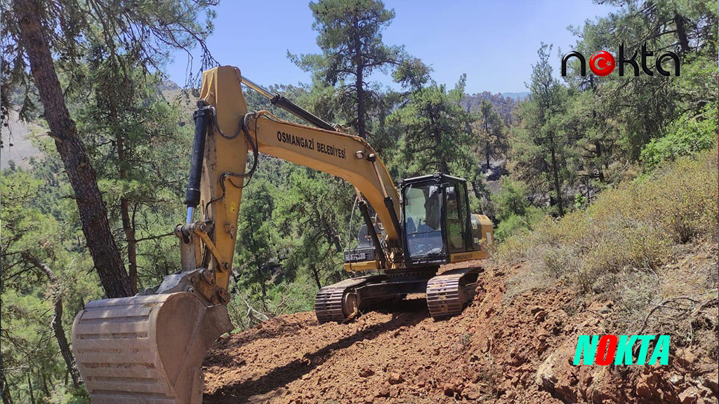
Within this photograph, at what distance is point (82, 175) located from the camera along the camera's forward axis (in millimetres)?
7301

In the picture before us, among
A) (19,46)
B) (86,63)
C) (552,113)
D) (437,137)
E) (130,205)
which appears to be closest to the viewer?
(19,46)

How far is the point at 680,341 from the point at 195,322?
3.91 meters

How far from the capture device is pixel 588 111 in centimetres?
1898

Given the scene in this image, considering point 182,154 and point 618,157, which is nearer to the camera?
point 182,154

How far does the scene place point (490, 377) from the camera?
4484 mm

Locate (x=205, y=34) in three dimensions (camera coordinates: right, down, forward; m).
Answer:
(-2.90, -3.15, 8.95)

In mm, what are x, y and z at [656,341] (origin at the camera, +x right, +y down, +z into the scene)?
(2096, 985, 3357)

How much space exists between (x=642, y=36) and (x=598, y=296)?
44.9ft

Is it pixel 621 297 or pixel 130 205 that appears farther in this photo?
pixel 130 205

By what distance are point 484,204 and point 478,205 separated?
9351mm

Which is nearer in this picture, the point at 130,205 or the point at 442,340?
the point at 442,340

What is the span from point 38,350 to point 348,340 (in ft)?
29.5

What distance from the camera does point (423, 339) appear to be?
20.6ft

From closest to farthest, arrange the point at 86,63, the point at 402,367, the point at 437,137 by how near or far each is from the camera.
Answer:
the point at 402,367
the point at 86,63
the point at 437,137

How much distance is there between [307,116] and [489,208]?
25435 mm

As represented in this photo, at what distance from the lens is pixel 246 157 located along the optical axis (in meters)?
5.72

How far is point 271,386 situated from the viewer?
17.6 ft

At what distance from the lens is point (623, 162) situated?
66.8 feet

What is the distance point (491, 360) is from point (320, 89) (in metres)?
13.7

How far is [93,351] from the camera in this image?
420 cm

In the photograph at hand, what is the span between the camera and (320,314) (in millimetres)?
8156

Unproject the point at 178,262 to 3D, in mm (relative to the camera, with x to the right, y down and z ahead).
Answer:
(-6914, 2323, 18172)
